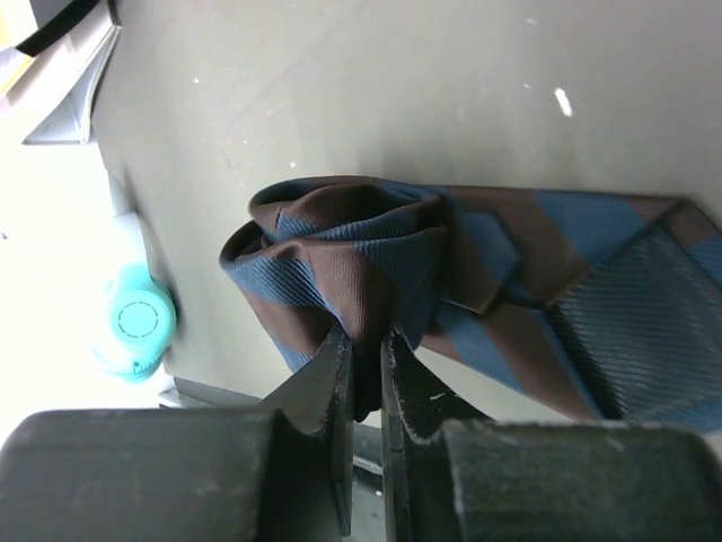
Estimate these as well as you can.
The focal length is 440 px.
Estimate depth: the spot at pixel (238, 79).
25.0 cm from the camera.
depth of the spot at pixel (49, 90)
It's 45.7 cm away.
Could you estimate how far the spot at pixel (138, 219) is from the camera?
45.2 cm from the camera.
